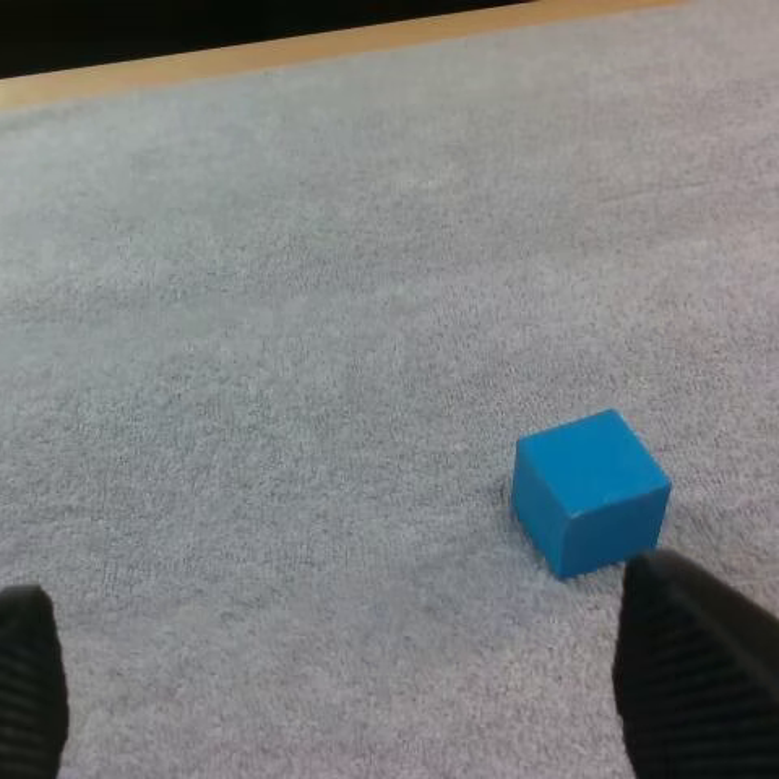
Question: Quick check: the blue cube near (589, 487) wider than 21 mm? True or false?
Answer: true

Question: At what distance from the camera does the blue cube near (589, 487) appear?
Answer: It's roughly 31.3 cm from the lens.

